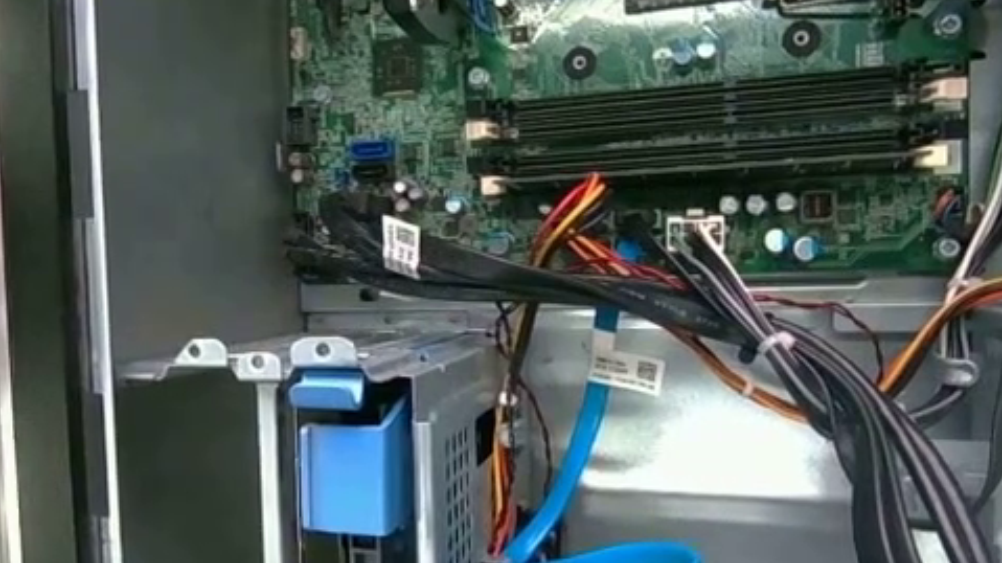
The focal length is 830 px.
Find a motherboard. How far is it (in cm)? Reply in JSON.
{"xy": [682, 3], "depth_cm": 29.3}
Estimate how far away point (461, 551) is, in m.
0.235
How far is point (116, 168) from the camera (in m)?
0.215
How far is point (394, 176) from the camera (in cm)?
33.4
